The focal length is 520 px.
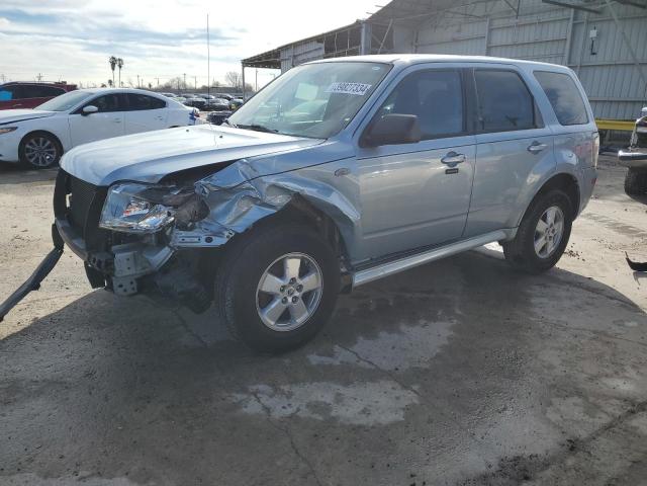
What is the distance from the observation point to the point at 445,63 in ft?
13.2

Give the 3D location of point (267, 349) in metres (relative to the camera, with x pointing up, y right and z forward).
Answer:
(-0.67, -0.35, 3.27)

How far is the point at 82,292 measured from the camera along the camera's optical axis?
4316 mm

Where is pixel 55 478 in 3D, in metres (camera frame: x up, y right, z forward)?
(-1.04, -1.19, 2.30)

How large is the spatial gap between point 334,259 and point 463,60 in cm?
207

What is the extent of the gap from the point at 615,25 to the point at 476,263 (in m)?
17.1

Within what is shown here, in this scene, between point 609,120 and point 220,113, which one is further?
point 609,120

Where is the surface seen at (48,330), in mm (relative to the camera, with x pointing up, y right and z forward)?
(-614, -1934, 3633)

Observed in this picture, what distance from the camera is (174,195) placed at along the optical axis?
2936mm

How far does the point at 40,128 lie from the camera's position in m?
9.78

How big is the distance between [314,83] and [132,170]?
5.77 ft

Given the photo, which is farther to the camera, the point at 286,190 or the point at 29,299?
the point at 29,299

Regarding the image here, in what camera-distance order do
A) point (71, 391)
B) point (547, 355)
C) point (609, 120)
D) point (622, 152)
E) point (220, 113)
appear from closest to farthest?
point (71, 391) < point (547, 355) < point (220, 113) < point (622, 152) < point (609, 120)

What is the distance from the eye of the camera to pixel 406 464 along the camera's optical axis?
2.46 meters

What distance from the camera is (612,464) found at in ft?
8.23

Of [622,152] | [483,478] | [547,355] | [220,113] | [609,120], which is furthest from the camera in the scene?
[609,120]

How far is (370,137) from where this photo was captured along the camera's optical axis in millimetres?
3426

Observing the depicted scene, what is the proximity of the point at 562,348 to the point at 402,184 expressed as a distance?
63.6 inches

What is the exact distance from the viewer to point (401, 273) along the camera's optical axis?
500 cm

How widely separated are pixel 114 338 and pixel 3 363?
657mm

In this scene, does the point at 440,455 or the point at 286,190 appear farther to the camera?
the point at 286,190

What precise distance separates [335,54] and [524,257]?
25693mm

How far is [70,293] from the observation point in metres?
4.29
